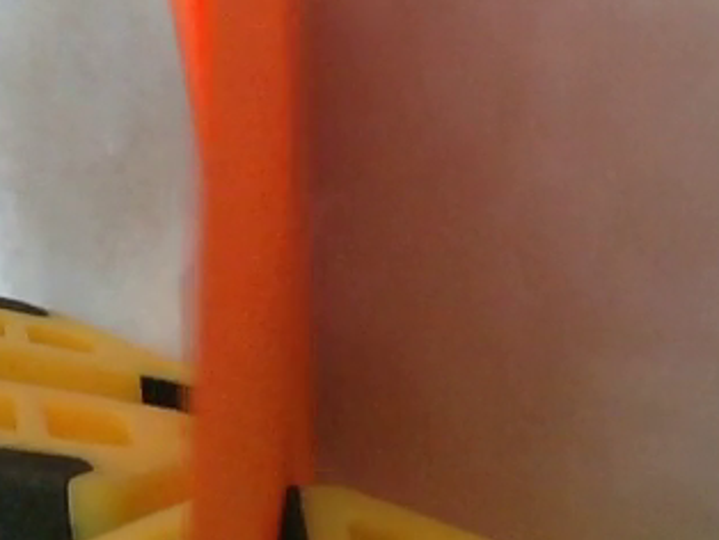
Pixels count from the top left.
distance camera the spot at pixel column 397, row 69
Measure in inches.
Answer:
3.9 in.
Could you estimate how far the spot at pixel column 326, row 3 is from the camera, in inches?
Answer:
4.1 in.
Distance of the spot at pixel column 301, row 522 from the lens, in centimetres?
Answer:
8.2 cm.
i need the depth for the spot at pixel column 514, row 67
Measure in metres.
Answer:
0.088 m.
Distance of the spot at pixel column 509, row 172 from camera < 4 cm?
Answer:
No.
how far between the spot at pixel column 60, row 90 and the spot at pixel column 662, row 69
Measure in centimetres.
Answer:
10.6 cm.
